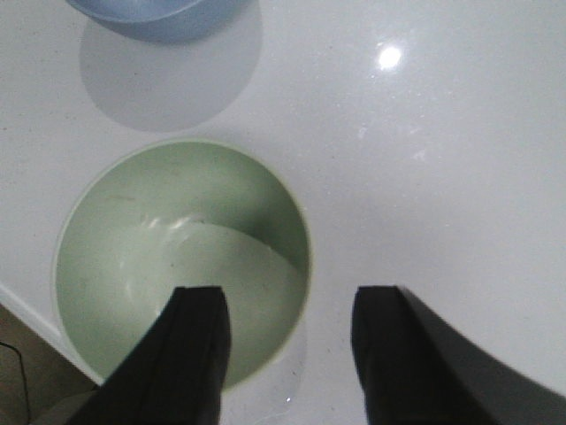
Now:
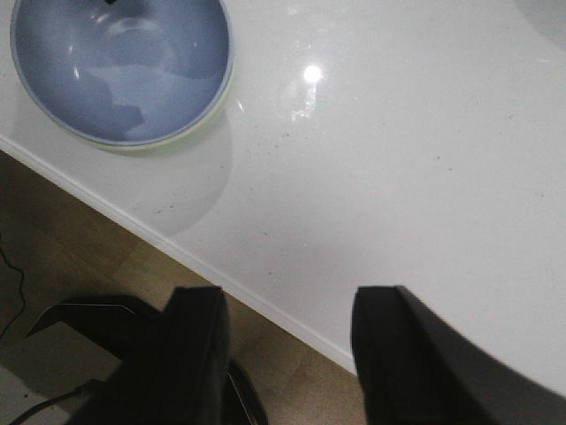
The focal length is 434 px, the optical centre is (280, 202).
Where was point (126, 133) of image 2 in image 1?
hidden
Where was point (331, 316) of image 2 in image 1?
out of view
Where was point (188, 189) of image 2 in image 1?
[253, 407]
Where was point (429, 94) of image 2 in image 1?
out of view
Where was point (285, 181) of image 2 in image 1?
hidden
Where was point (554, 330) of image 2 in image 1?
out of view
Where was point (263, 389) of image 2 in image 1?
out of view
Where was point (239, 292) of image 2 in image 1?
out of view
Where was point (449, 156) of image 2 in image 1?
out of view
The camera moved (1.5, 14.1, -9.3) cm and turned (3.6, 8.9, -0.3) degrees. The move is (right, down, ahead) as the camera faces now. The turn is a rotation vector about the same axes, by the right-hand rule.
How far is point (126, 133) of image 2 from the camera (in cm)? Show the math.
In image 1: hidden, so can't triangulate
Depth by eye ~ 31.4 cm
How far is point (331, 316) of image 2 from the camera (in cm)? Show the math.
In image 1: out of view, so can't triangulate
Depth by eye ~ 30.4 cm
